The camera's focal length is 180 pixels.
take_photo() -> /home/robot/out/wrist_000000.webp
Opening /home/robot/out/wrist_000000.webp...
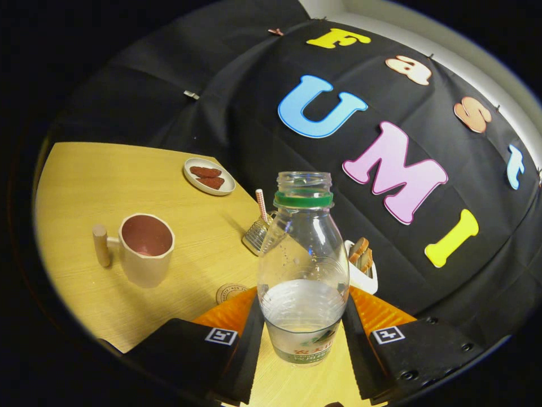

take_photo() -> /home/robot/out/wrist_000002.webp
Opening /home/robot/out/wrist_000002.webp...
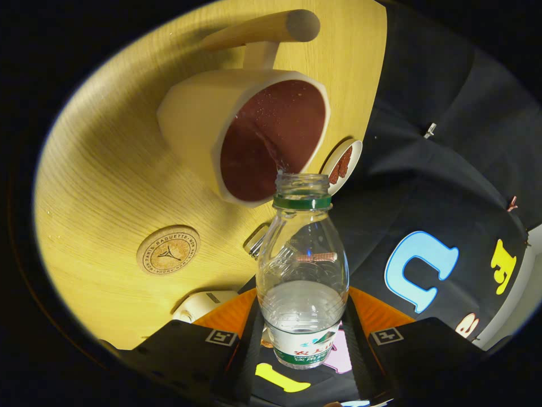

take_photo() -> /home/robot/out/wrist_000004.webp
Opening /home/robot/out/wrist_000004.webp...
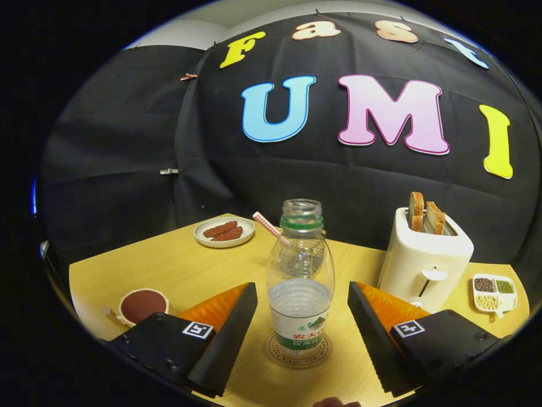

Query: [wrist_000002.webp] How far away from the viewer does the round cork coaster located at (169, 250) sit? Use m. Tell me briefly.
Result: Somewhere near 0.214 metres.
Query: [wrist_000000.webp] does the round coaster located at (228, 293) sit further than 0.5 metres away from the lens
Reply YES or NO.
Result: NO
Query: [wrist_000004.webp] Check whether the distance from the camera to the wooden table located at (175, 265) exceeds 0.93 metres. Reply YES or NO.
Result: NO
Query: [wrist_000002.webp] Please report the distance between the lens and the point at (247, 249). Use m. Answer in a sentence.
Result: That's 0.362 metres.
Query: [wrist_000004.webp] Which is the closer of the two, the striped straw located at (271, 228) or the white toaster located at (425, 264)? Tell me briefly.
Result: The white toaster, by the look of it.
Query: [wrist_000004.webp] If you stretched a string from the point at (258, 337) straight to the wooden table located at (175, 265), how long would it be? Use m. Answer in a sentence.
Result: I'd say 0.307 metres.
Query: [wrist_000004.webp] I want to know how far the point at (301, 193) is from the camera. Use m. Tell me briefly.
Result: Roughly 0.613 metres from the viewpoint.
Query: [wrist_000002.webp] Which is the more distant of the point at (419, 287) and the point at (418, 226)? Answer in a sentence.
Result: The point at (418, 226) is the farther one.
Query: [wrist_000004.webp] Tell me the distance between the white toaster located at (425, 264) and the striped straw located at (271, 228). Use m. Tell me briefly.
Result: Around 0.244 metres.
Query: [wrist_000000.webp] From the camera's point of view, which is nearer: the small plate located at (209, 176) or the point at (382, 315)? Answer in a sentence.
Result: The point at (382, 315) sits closer.
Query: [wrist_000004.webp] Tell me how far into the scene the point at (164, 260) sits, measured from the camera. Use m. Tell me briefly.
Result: Looks like 0.422 metres.
